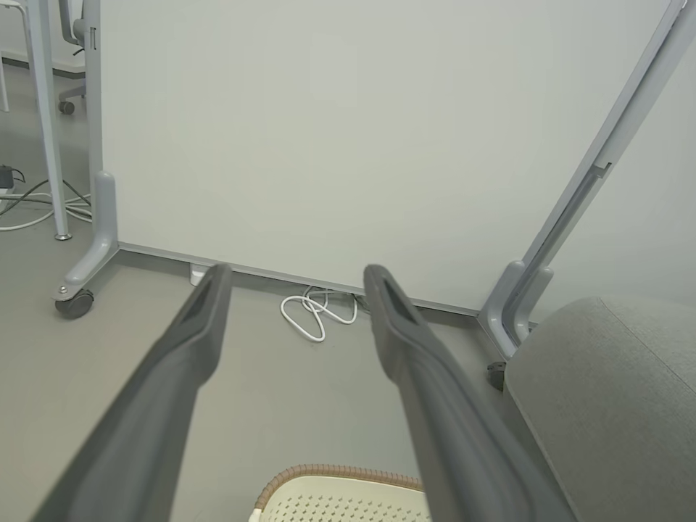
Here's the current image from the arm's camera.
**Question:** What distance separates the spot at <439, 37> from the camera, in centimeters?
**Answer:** 62 centimeters.

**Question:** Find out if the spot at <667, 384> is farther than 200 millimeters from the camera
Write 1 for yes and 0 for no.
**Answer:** 1

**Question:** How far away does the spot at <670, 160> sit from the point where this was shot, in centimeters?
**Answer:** 78 centimeters.

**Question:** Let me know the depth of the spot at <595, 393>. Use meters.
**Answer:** 0.52 meters.

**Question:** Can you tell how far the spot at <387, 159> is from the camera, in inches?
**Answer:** 29 inches.

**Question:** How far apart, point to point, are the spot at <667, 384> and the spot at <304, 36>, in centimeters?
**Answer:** 73 centimeters.

